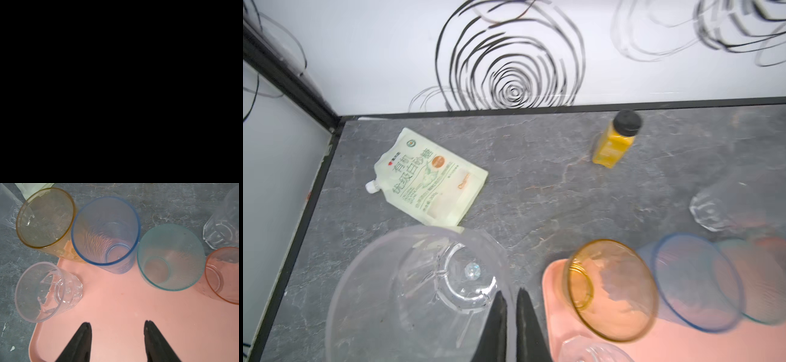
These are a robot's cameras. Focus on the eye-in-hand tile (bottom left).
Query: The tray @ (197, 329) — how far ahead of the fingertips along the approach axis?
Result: 0.087 metres
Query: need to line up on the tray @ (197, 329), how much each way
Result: 0.145 metres to the right; 0.130 metres down
